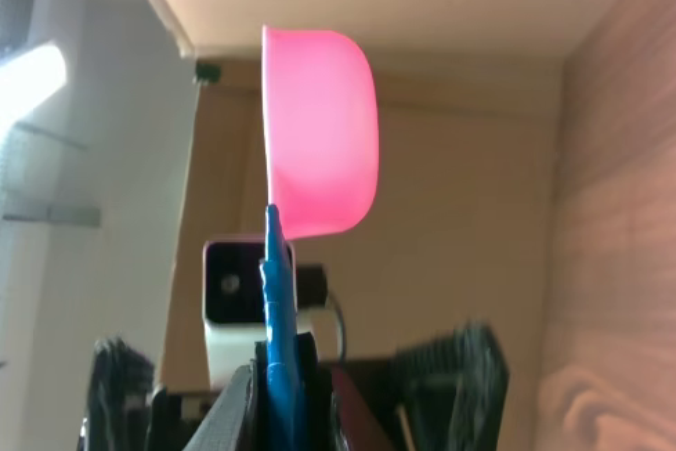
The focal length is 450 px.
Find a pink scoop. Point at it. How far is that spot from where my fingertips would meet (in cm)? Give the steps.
Where the fingertips would meet: pixel (292, 388), depth ≈ 9.5 cm
Pink scoop: pixel (318, 87), depth ≈ 12.9 cm
Ahead = object depth - fingertip depth = 12.9 - 9.5 = 3.4 cm
Right of the fingertips ≈ 0.7 cm
Down from the fingertips ≈ -7.4 cm
Total distance = sqrt(ahead^2 + right^2 + down^2) = sqrt(3.4^2 + 0.7^2 + (-7.4)^2) = 8.2 cm
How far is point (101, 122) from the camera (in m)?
2.355
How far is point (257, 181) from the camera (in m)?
0.917
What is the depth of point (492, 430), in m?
0.116
